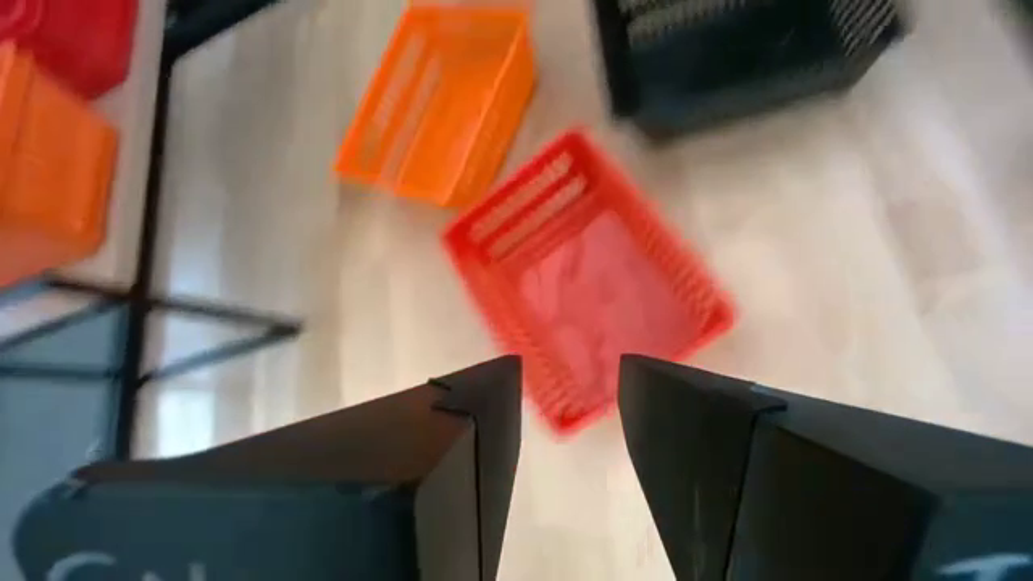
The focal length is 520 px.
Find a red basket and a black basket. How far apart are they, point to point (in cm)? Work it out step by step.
Red basket: at (589, 288), depth ≈ 37.0 cm
Black basket: at (712, 58), depth ≈ 39.4 cm
Offset in the image plane ≈ 20.0 cm
Depth offset = 39.4 - 37.0 = 2.4 cm
Straight-line distance = sqrt(offset in the image plane^2 + depth offset^2) = sqrt(20.0^2 + 2.4^2) = 20.1 cm
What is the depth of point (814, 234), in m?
0.32
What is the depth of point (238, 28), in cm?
70.4
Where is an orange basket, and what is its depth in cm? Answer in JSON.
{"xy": [436, 123], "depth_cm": 48.9}
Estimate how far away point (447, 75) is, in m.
0.51
